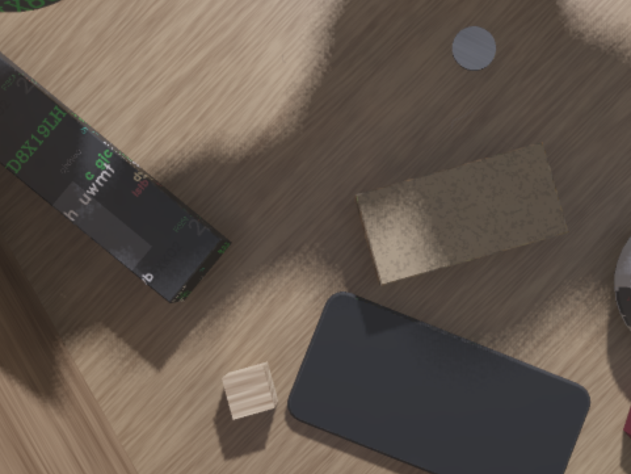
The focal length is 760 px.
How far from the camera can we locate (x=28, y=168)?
402mm

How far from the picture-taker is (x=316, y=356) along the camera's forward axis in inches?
16.45

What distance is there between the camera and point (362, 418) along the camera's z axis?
0.415 metres

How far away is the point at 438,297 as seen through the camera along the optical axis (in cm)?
42.5

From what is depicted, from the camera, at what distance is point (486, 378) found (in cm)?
41.3

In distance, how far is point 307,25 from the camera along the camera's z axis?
0.436 meters

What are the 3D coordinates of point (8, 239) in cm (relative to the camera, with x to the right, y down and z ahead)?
(-17.2, 0.2, 43.7)

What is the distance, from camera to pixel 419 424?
0.414 metres

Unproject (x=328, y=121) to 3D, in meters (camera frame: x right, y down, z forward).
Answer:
(0.008, -0.065, 0.432)

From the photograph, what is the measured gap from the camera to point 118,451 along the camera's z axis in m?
0.419

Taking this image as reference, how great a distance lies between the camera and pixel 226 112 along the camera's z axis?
1.428 ft
